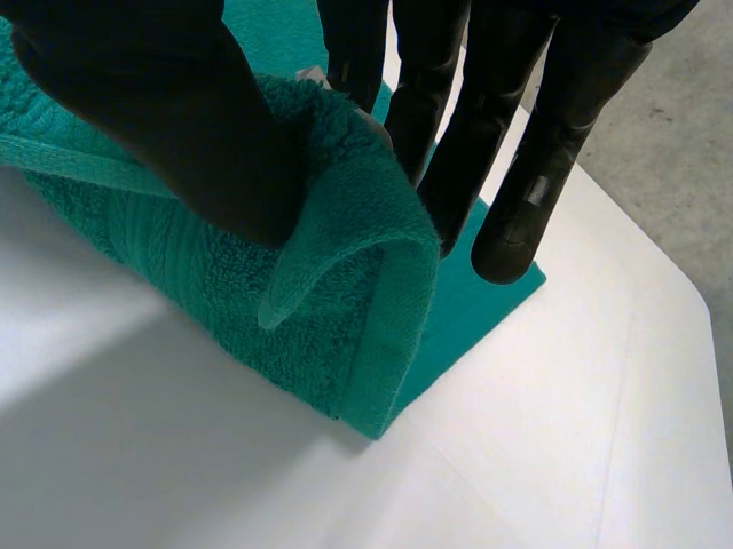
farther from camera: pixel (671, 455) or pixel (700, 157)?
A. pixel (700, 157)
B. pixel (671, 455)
A
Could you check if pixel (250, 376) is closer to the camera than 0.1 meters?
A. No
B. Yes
A
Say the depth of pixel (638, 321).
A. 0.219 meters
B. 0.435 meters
B
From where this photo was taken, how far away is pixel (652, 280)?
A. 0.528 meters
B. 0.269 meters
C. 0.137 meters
A
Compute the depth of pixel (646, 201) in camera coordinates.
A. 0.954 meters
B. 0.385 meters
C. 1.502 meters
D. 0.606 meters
D
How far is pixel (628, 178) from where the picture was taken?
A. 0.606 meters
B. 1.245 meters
A
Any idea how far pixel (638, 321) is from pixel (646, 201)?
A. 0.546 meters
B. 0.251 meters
B
